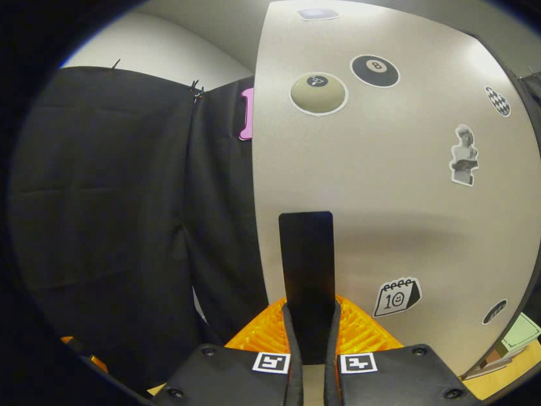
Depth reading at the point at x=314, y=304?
12.1 centimeters
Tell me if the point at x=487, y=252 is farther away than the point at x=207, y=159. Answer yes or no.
No
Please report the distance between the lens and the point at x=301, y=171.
16.0 centimeters
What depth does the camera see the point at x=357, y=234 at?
15.6 centimeters
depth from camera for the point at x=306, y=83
15.8 centimeters
